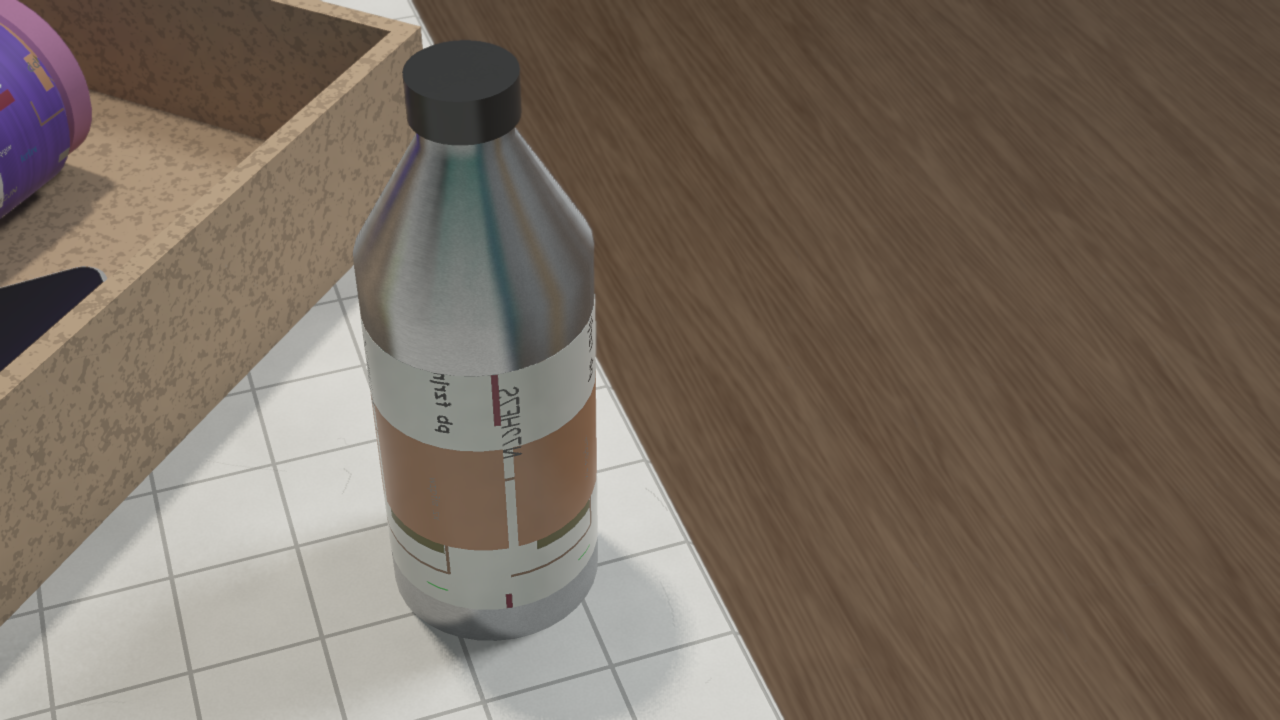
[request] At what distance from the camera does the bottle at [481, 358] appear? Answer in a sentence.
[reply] In camera coordinates, the bottle at [481, 358] has a depth of 0.45 m.
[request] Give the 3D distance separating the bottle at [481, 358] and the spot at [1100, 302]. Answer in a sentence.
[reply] The straight-line distance between the bottle at [481, 358] and the spot at [1100, 302] is 1.69 m.
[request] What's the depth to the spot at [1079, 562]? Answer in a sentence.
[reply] The spot at [1079, 562] lies at roughly 1.71 m from the camera.
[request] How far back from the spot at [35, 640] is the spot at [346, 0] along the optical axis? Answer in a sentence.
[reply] Seen from the camera, the spot at [346, 0] lies further off than the spot at [35, 640] by about 0.31 m.
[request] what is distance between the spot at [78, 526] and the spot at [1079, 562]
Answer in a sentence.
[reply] The segment joining the spot at [78, 526] and the spot at [1079, 562] has a length of 1.33 m.
